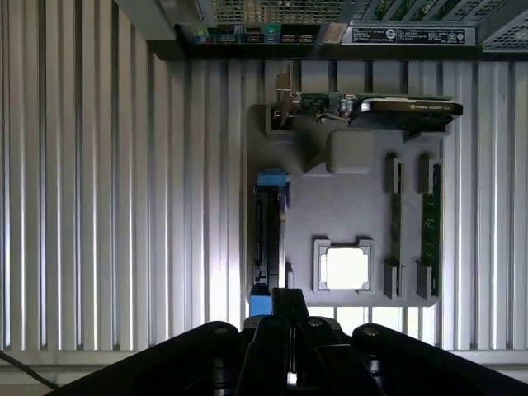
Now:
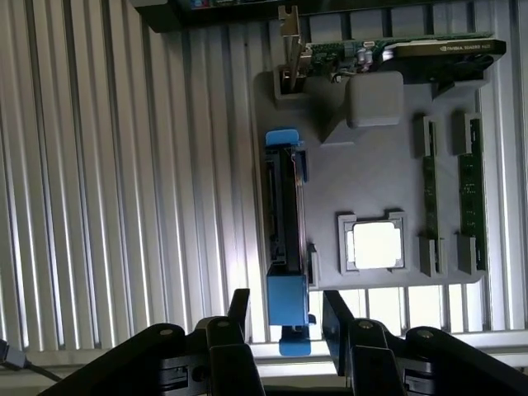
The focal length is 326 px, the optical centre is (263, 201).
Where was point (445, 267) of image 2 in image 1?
[404, 292]
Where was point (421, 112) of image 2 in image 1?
[393, 153]
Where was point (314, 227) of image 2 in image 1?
[293, 248]
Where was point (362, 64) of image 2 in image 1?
[344, 111]
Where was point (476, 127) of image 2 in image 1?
[437, 171]
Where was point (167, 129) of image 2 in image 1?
[163, 148]
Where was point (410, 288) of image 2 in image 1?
[374, 308]
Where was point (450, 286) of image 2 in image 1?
[409, 309]
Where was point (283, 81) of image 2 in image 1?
[274, 117]
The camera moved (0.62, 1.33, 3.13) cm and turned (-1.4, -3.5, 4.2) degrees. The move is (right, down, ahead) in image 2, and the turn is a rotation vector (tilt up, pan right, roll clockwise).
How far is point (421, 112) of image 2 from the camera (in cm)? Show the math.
In image 1: (393, 153)
Lens distortion: small
With the camera's turn undone = (393, 153) rotated by (1.4, 3.5, -4.2) degrees = (413, 133)
Disparity in y = 133 − 112 = 21 px
Pixels from centre = 133 − 201 = -68 px
Depth = (focal length × move down − pixels from centre × move ahead) / disparity = (326 × 1.33 − (-68) × 3.13) / 21 = (433.58 − (-212.84)) / 21 = 646.42 / 21 = 30.8 cm
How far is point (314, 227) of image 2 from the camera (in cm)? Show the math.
In image 1: (293, 248)
Lens distortion: small
With the camera's turn undone = (293, 248) rotated by (1.4, 3.5, -4.2) degrees = (316, 237)
Disparity in y = 237 − 227 = 10 px
Pixels from centre = 237 − 201 = 36 px
Depth = (focal length × move down − pixels from centre × move ahead) / disparity = (326 × 1.33 − 36 × 3.13) / 10 = (433.58 − 112.68) / 10 = 320.9 / 10 = 32.1 cm
